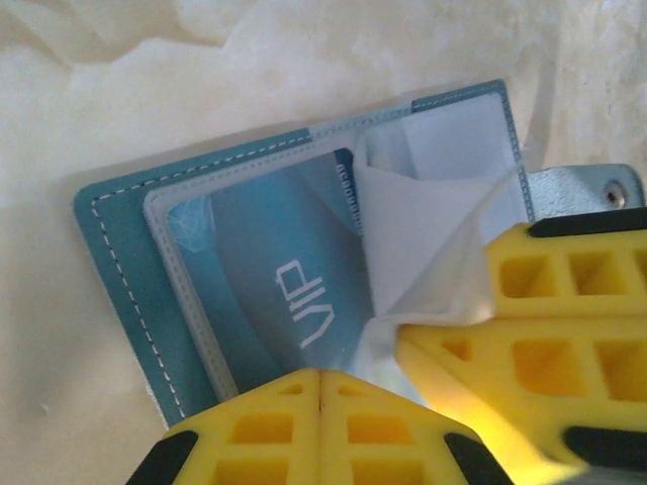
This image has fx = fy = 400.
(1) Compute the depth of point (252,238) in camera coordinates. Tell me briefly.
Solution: About 3.7 inches.
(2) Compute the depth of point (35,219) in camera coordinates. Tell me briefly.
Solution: About 2.9 inches.
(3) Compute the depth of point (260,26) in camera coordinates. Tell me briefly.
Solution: About 4.0 inches.
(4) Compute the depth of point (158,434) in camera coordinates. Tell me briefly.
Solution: About 3.3 inches.
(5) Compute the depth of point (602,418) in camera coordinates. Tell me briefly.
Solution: About 2.4 inches.
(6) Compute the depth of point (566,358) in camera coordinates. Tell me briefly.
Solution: About 2.8 inches.
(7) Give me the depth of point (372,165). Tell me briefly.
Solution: Depth: 4.7 inches.
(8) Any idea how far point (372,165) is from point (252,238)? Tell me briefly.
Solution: Straight line: 1.8 inches.
